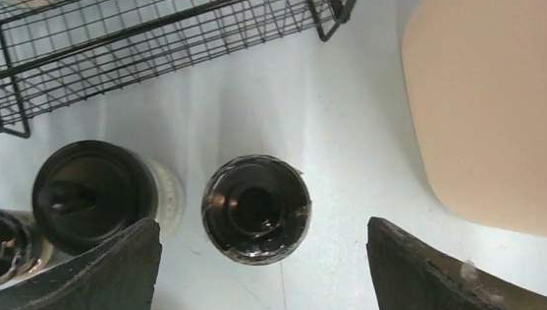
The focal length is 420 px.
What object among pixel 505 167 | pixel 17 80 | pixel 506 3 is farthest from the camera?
pixel 17 80

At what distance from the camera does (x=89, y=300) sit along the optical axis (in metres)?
0.09

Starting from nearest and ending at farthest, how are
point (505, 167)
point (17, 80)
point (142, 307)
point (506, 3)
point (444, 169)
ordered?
1. point (142, 307)
2. point (506, 3)
3. point (505, 167)
4. point (444, 169)
5. point (17, 80)

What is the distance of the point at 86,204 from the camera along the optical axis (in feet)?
0.68

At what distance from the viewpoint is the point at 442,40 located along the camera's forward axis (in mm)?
260

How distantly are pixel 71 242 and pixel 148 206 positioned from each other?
4.4 centimetres

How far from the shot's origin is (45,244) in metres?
0.24

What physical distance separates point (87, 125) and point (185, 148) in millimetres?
79

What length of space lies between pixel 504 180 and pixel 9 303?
0.23 meters

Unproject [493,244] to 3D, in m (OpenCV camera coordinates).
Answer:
(0.172, 0.070, 0.329)

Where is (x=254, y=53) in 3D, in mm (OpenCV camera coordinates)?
(-15, -80, 342)

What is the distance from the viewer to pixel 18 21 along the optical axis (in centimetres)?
33.8

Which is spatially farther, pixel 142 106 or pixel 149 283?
pixel 142 106

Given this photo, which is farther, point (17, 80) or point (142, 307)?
point (17, 80)

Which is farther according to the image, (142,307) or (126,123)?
(126,123)

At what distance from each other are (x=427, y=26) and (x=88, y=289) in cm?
26.3

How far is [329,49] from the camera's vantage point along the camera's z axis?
344 millimetres

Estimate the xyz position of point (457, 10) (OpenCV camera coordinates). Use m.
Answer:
(0.101, -0.079, 0.238)

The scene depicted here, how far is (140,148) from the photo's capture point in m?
0.33

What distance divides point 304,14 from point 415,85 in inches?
4.17

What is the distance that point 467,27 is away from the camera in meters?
0.23

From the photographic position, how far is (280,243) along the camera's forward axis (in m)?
0.22

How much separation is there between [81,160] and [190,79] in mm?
140
